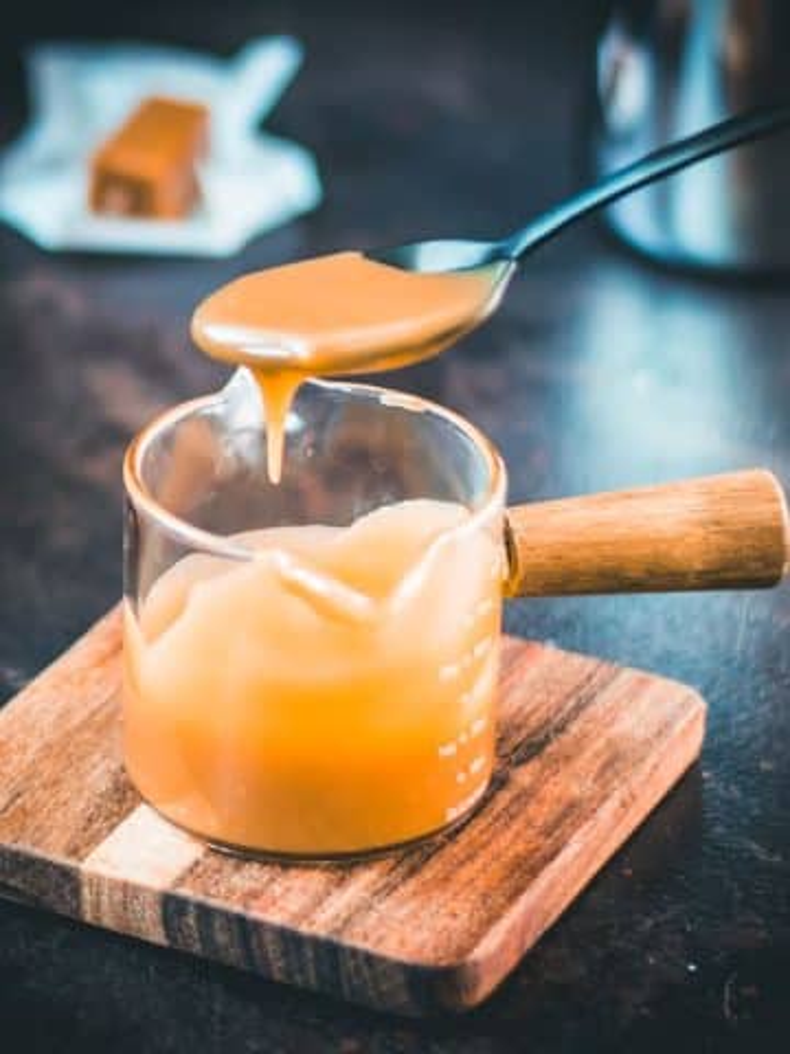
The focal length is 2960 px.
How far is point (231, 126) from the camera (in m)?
0.718
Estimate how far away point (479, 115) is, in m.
0.759
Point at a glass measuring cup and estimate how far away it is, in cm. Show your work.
Position in the image: (301, 626)
Endpoints: (301, 855), (319, 385)
Size in pixels = sqrt((319 - 301)**2 + (855 - 385)**2) = 470 px
Real size ~ 6.5 cm
Distance from the camera = focal length * real size / size in pixels = 2960 * 6.5 / 470 = 40.9 cm
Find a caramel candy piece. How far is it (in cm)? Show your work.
Position in the image: (152, 161)
Endpoints: (110, 211), (198, 104)
Size in pixels = sqrt((198 - 110)**2 + (211 - 104)**2) = 139 px
Real size ~ 3.1 cm
Distance from the camera = focal length * real size / size in pixels = 2960 * 3.1 / 139 = 66.0 cm
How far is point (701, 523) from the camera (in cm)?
42.9
